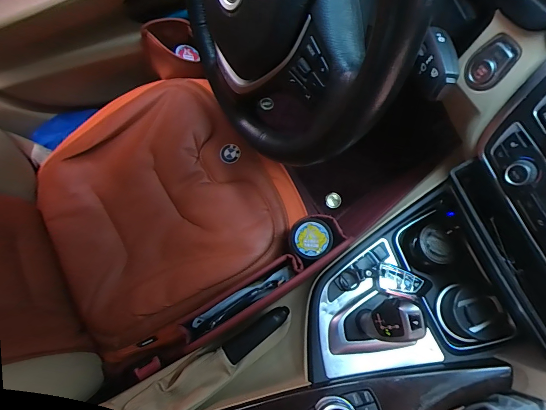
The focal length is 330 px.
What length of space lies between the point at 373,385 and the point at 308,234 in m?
0.22

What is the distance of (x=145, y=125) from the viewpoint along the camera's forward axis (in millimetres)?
694

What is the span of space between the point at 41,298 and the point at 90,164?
28.6cm

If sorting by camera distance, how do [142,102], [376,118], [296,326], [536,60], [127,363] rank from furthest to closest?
[142,102]
[127,363]
[296,326]
[536,60]
[376,118]

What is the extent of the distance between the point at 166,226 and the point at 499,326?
571mm

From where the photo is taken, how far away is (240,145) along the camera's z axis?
0.65 meters

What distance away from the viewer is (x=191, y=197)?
636 millimetres

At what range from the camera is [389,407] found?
1.466 ft

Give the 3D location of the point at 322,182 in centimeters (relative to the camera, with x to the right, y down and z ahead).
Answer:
(12.6, -5.8, 84.4)

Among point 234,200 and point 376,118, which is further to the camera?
point 234,200

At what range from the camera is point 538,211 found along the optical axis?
1.137 ft

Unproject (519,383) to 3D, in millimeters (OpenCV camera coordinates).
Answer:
(320, 232, 430)

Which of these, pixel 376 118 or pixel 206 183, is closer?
pixel 376 118

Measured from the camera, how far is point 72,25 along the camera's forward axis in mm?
525

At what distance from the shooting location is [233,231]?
597mm

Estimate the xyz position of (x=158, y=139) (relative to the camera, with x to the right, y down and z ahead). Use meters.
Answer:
(-0.242, -0.138, 0.700)

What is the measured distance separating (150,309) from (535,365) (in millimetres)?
574

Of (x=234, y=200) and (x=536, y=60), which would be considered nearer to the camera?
(x=536, y=60)

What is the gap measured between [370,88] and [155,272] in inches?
20.60

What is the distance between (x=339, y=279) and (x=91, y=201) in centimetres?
54.0

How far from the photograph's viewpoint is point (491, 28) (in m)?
0.36

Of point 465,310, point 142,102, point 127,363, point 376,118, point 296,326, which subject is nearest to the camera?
point 376,118

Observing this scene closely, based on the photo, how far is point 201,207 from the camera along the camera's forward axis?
2.048 ft
